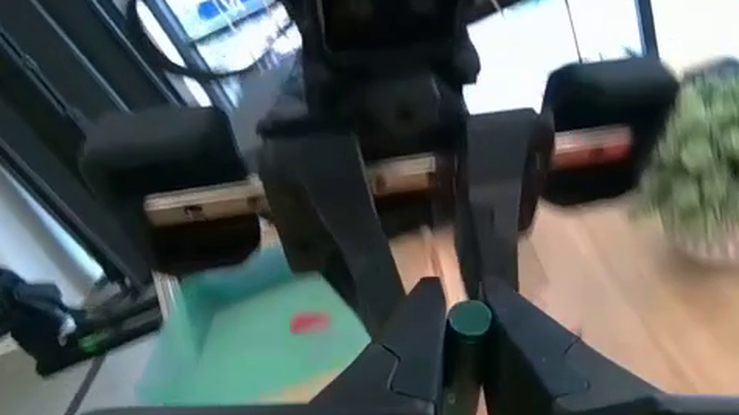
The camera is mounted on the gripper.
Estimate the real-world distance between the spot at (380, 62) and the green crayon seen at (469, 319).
101 mm.

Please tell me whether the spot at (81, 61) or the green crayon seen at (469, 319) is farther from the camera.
The spot at (81, 61).

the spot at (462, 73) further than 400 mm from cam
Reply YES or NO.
NO.

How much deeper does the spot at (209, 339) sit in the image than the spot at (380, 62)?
463 mm.

